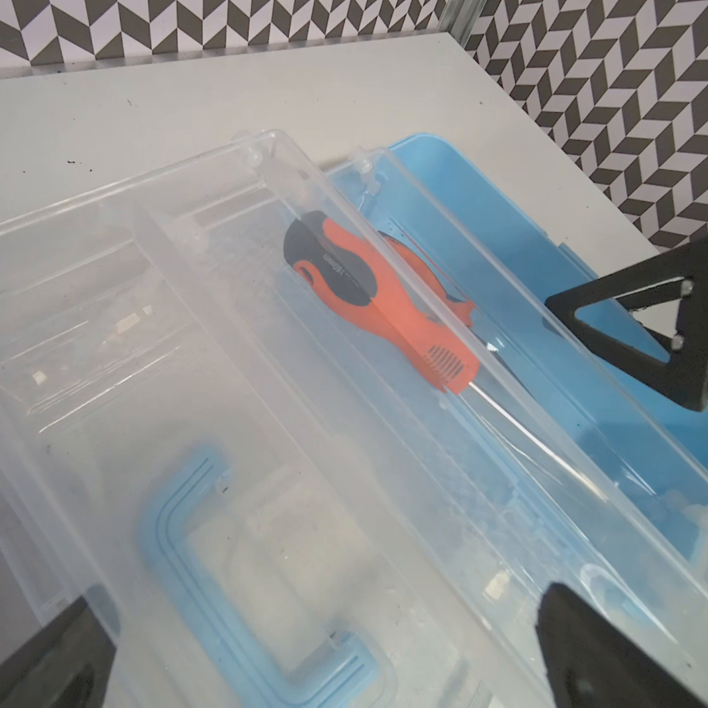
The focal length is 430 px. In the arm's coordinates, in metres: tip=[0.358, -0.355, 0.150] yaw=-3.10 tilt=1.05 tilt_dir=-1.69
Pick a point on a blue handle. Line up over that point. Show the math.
Blue handle: at (343, 672)
Going straight down, the gripper lands at: (217, 605)
Error right in the image ≈ 0.060 m
Error up in the image ≈ -0.027 m
Image right, in the arm's axes = (cos(yaw), sin(yaw)) = (cos(-3.10), sin(-3.10)) = (-0.999, -0.042)
Image up, in the arm's axes = (-sin(yaw), cos(yaw)) = (0.042, -0.999)
Move = error right × image right + error up × image up = 0.060 × (-0.999, -0.042) + (-0.027) × (0.042, -0.999) = (-0.061, 0.024) m
Target = tip + move = (0.358, -0.355) + (-0.061, 0.024) = (0.297, -0.331) m
Length of the move = √((-0.061)² + 0.024²) = 0.066 m
Already lined up (within 0.02 m)? 0.066 ≥ 0.02, so no
